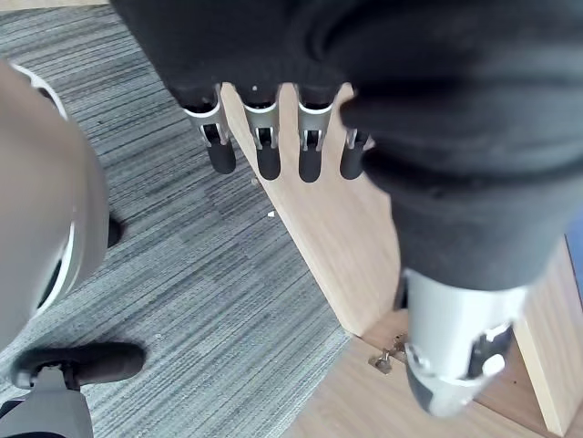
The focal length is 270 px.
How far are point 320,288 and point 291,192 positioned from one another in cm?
26.5

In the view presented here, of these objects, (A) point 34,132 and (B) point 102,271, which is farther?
(B) point 102,271

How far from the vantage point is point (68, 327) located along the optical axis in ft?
1.573

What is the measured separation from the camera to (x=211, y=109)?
0.111 metres

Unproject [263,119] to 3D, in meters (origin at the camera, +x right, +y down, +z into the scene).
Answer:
(-0.017, -0.052, 0.134)

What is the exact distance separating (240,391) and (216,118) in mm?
651

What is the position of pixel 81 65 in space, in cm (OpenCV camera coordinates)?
(-38.3, -28.4, 48.2)

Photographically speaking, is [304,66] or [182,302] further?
[182,302]

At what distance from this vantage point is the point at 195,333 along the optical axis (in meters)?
0.571

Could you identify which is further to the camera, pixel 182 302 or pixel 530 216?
pixel 182 302

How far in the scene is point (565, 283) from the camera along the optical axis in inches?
12.17

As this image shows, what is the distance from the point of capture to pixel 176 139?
1.808 feet

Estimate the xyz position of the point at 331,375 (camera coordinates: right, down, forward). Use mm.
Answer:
(74, 346, 646)

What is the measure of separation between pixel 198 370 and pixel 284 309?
0.220 metres

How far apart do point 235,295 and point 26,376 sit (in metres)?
0.359

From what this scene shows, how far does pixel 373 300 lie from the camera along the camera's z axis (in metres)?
0.703

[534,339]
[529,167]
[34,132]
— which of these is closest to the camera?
[529,167]

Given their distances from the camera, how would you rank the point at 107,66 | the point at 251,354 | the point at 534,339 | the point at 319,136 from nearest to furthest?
the point at 319,136 → the point at 534,339 → the point at 107,66 → the point at 251,354

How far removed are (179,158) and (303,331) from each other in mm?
487

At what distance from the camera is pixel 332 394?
60.6 cm

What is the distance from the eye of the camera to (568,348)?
1.044 ft

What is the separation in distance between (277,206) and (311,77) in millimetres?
565

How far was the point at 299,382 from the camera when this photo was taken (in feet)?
2.227
